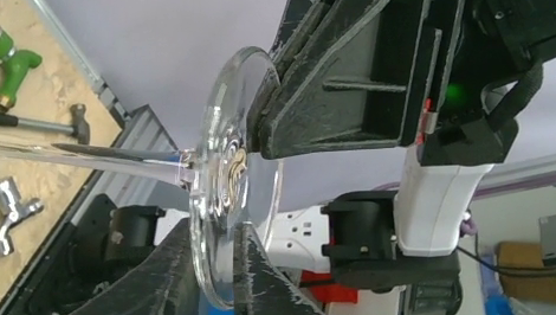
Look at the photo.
How far does the surface at (x=297, y=166) lie from the point of view of this shot?
=> 34.6 in
How far does the surface at (x=69, y=91) lie from the point of view of this shot?
=> 27.9 in
Which object, the surface at (x=217, y=174) or the surface at (x=262, y=285), has more distance to the camera?
=> The surface at (x=217, y=174)
Now determine: the surface at (x=278, y=174) or the surface at (x=254, y=13), which is farther from the camera?
=> The surface at (x=254, y=13)
Distance of the surface at (x=477, y=276) from the lens?
=> 117.8 in
What is the direct line distance between the surface at (x=262, y=285) and the surface at (x=297, y=166)?
=> 31.0 in
